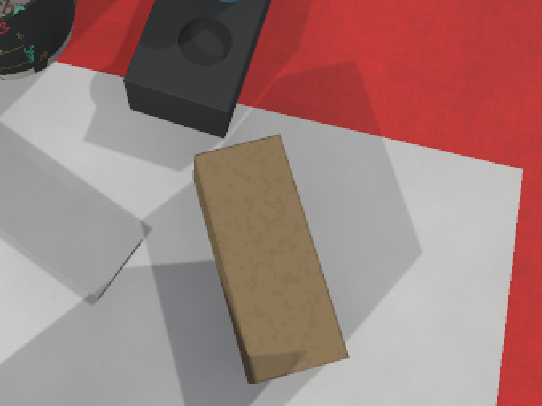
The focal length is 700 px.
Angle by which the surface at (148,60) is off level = 0°
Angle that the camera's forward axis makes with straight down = 15°
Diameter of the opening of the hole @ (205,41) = 0.02 meters
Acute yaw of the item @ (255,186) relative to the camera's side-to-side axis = 74°
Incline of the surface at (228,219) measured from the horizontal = 0°
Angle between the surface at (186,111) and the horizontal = 90°
